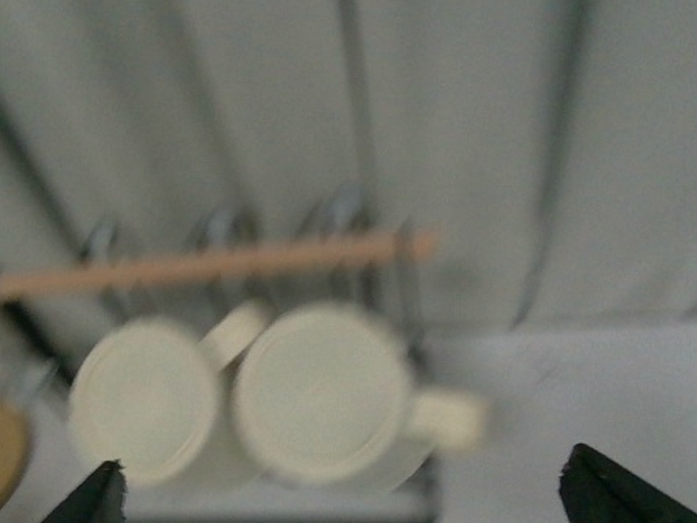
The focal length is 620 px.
Query: To set a sponge in the opposite half of the image from the cup, should the robot put it in the right or left half?
Result: right
Query: Suppose a hand presses on the camera-view left side of the cup and shoves it sideways; will the cup go away from the gripper or toward the gripper?
Result: toward the gripper
